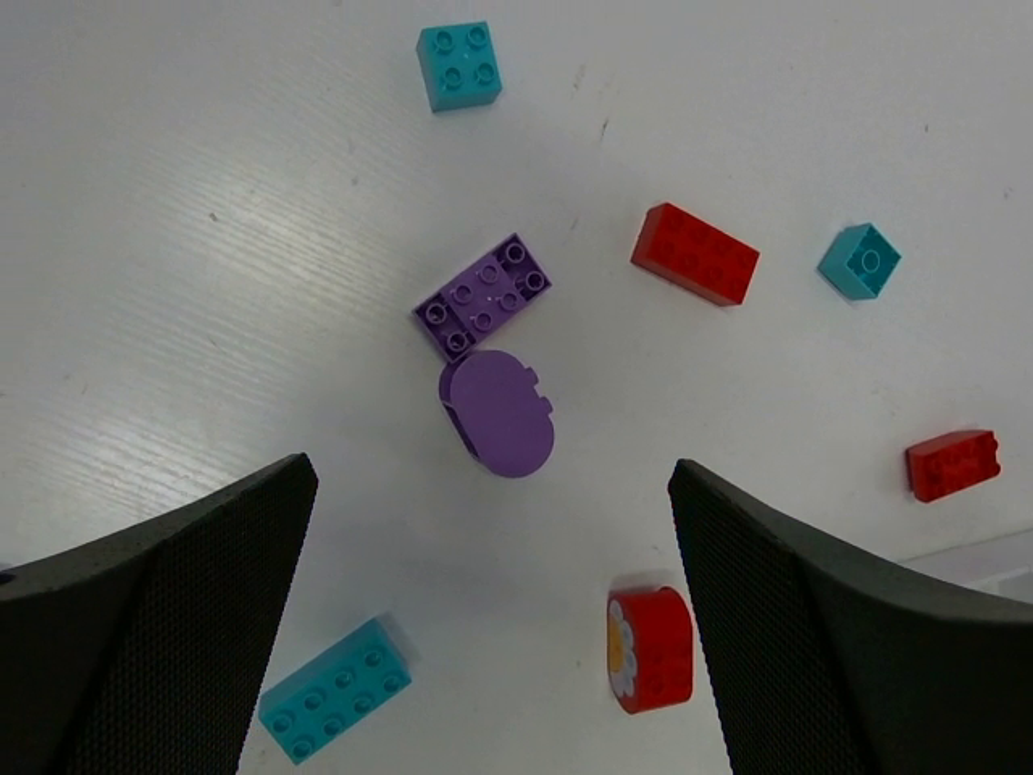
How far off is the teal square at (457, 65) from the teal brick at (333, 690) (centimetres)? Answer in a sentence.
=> It's about 29.2 cm.
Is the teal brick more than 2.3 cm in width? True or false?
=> True.
